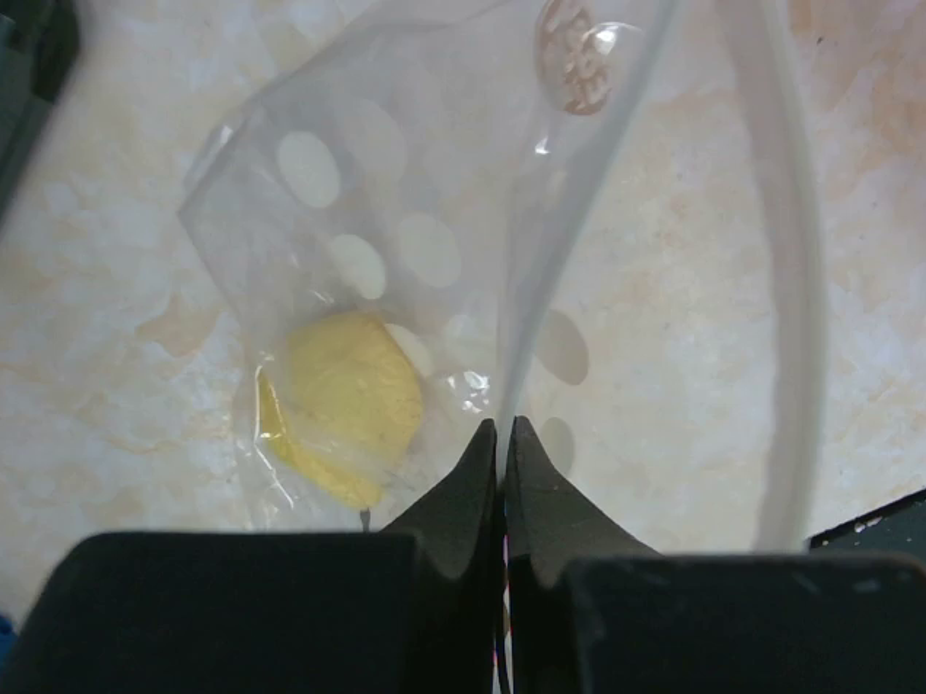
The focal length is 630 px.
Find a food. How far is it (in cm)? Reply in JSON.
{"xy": [339, 429], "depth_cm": 29.4}
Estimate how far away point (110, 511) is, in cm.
32.1
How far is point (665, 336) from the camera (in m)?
0.338
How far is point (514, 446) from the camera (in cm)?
12.2
